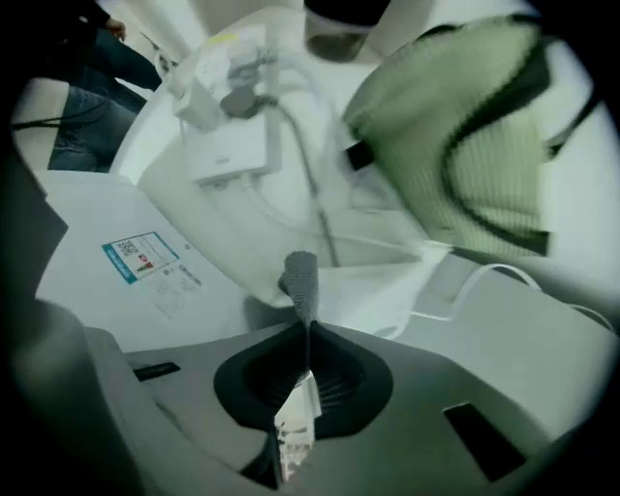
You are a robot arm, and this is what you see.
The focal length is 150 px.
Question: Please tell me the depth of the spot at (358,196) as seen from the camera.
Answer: 7.4 inches or so.

